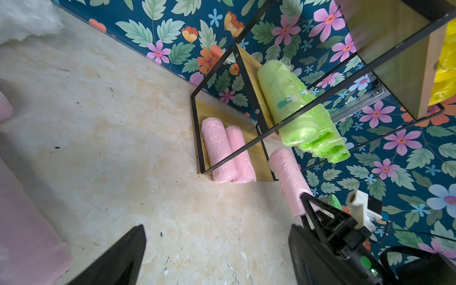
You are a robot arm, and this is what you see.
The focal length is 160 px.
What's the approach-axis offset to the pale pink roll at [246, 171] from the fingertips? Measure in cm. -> 22.6 centimeters.
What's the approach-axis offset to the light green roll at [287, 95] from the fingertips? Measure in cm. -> 18.2 centimeters.
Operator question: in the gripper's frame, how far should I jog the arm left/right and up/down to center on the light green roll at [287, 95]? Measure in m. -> 0.101 meters to the right; 0.041 meters up.
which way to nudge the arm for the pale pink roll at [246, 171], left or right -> Right.
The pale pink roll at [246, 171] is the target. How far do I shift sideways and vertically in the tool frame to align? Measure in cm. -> 5.7 centimeters to the right; 12.3 centimeters down.
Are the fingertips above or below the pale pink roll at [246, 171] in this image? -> Below.
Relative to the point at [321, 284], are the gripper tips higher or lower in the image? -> Higher.
